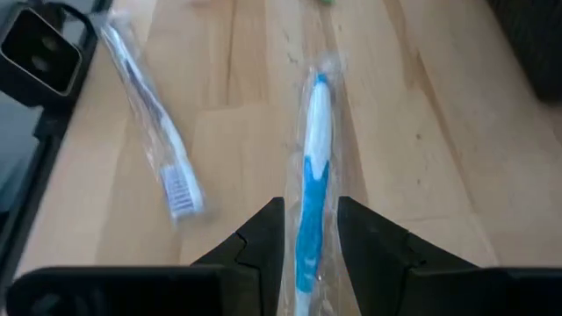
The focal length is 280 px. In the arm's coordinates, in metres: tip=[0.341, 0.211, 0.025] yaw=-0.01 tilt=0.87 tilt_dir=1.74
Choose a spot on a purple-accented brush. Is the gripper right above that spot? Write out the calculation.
Purple-accented brush: pixel (180, 187)
Spot straight below the gripper: (315, 220)
Error right in the image ≈ -0.065 m
Error up in the image ≈ 0.017 m
Image right, in the arm's axes = (cos(yaw), sin(yaw)) = (cos(-0.01), sin(-0.01)) = (1.000, -0.010)
Image up, in the arm's axes = (-sin(yaw), cos(yaw)) = (0.010, 1.000)
Move = error right · image right + error up · image up = -0.065 · (1.000, -0.010) + 0.017 · (0.010, 1.000) = (-0.065, 0.018) m
Target = tip + move = (0.341, 0.211) + (-0.065, 0.018) = (0.276, 0.229) m
Distance to move = √((-0.065)² + 0.018²) = 0.067 m
Lined up (within 0.02 m)? 0.067 ≥ 0.02, so no
